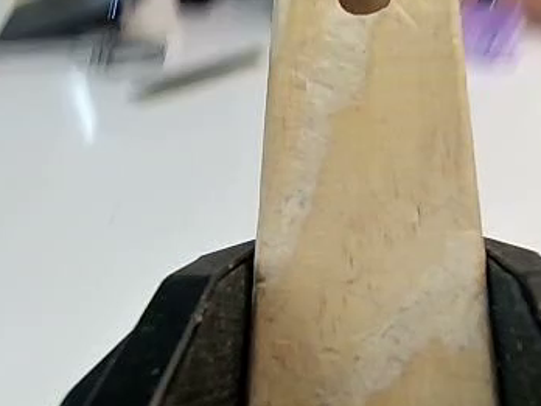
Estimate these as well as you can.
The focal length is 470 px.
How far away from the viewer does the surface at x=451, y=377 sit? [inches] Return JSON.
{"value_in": 2.7}
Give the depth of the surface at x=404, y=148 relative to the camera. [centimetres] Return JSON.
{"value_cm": 8.5}
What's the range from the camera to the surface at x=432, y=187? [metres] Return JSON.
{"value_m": 0.081}
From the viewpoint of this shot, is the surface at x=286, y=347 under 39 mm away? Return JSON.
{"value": false}
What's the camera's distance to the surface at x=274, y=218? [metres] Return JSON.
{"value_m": 0.086}
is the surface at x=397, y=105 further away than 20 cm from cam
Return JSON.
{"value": false}
